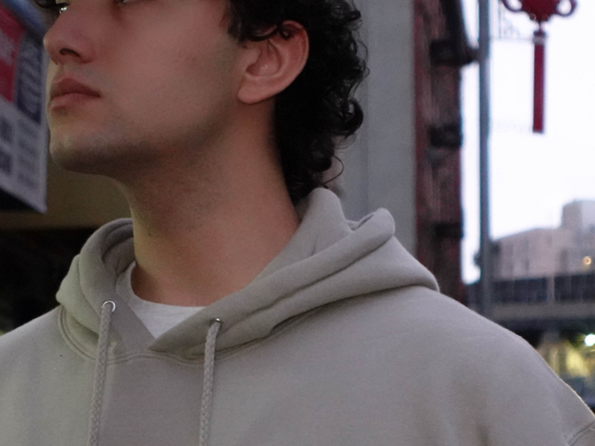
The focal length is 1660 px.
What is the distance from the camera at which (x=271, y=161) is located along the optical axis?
262 cm

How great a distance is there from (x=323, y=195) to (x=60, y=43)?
0.49m

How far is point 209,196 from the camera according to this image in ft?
8.22

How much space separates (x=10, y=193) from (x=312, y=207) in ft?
27.9

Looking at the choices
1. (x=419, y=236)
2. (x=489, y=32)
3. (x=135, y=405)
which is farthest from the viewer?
(x=419, y=236)

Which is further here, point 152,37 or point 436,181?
point 436,181

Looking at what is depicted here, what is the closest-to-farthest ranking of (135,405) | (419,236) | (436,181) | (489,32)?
(135,405), (489,32), (419,236), (436,181)

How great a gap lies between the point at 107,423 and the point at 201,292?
28 centimetres

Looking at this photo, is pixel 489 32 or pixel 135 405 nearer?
pixel 135 405

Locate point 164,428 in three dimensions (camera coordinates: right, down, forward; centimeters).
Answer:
(-18, 28, 230)

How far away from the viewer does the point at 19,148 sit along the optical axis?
10.9 metres

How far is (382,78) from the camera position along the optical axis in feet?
159

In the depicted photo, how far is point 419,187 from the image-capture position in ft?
160

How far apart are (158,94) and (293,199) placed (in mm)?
401

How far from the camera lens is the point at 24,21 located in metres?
10.8

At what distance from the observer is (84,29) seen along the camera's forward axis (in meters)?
2.46

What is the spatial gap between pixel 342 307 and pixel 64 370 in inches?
16.6

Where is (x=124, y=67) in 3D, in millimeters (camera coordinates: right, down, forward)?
(-252, -226, 2443)

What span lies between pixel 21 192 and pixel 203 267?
28.5 ft

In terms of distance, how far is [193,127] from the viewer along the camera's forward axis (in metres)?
2.46

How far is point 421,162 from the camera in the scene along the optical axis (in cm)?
4967

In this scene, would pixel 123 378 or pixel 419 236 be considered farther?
pixel 419 236

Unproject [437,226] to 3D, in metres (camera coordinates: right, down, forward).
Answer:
(4.53, 0.10, 53.65)
